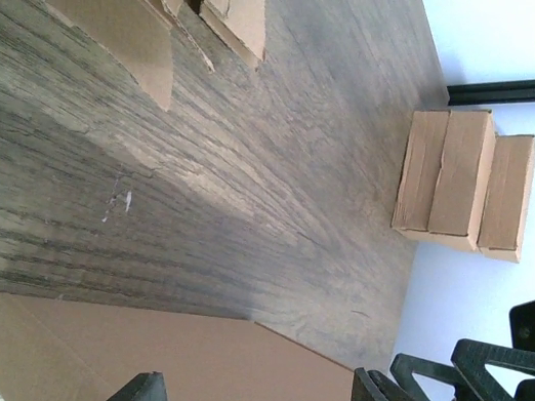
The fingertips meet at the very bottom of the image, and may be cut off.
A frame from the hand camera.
Teleop check — nudging the hand 7 cm forward, would it still be short of the corrugated brown paper box near <133, 28>? Write 1 for yes and 0 for no.
Answer:
1
Which way should I jog the tool to line it up with the corrugated brown paper box near <133, 28>, left or right?
Answer:
left
Is it an upward or downward move in the gripper's image to point at the corrugated brown paper box near <133, 28>?
Answer:
up
